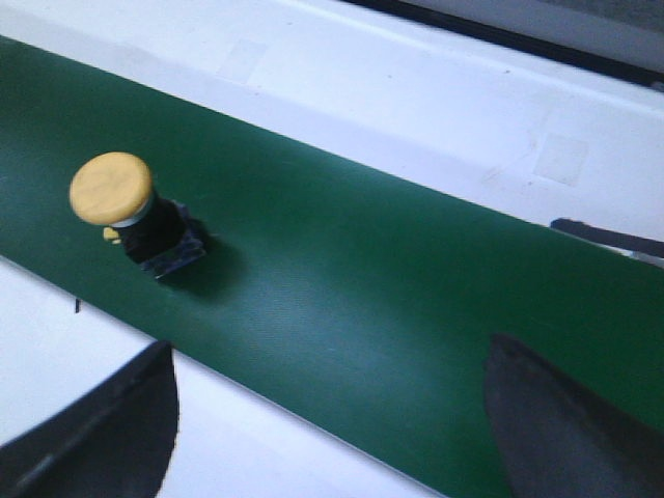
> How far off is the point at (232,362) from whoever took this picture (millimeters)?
269 mm
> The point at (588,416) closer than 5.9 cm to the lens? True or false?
False
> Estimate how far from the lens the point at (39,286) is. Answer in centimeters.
38.3 cm
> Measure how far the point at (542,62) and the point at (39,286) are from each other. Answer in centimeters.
42.8 cm
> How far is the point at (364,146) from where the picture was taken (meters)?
0.401 m
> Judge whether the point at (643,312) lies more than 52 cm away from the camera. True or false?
False
